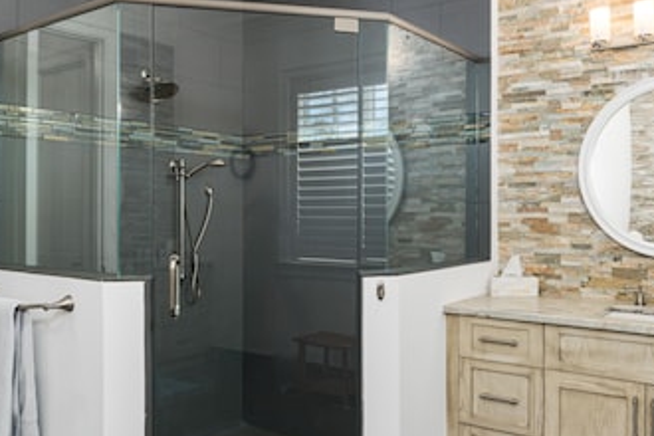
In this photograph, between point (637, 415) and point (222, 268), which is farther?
point (222, 268)

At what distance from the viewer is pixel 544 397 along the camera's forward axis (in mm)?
2347

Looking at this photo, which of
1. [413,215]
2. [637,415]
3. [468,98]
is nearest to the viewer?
[637,415]

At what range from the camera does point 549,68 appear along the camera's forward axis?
2835mm

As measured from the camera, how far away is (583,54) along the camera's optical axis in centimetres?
273

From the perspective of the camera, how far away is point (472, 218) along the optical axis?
292 cm

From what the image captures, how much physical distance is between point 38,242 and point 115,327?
0.64m

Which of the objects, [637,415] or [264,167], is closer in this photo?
[637,415]

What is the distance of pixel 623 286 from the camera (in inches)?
103

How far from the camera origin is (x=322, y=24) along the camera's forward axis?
2.46 metres

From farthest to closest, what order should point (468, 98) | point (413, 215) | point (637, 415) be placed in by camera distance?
point (468, 98) → point (413, 215) → point (637, 415)

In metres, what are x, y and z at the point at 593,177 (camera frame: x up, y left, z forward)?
(0.19, -1.26, 2.70)

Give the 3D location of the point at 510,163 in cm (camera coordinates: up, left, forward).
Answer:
(28, -94, 296)

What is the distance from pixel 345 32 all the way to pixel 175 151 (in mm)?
830

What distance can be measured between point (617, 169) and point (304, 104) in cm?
146

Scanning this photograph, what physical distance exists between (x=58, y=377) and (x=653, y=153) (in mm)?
2610

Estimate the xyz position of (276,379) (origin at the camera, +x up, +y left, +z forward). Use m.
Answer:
(-0.70, 0.21, 2.66)

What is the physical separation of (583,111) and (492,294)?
976 millimetres

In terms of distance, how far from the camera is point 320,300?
8.32 ft

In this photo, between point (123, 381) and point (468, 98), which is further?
point (468, 98)

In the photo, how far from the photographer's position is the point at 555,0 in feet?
9.26

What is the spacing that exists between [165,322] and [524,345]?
4.66 ft

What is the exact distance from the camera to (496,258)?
2983mm
